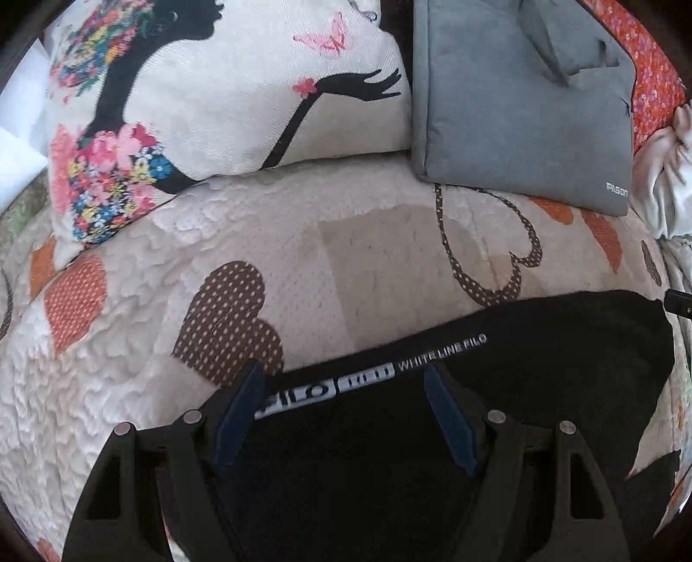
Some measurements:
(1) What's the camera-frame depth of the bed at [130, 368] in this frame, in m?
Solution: 0.130m.
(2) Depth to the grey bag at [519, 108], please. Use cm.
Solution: 15.6cm.
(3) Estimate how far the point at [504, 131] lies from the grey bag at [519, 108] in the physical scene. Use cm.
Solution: 3.2cm.
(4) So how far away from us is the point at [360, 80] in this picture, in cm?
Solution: 14.4cm.
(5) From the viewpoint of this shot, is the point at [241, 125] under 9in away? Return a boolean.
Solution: True
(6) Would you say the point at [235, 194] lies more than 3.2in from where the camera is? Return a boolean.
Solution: True
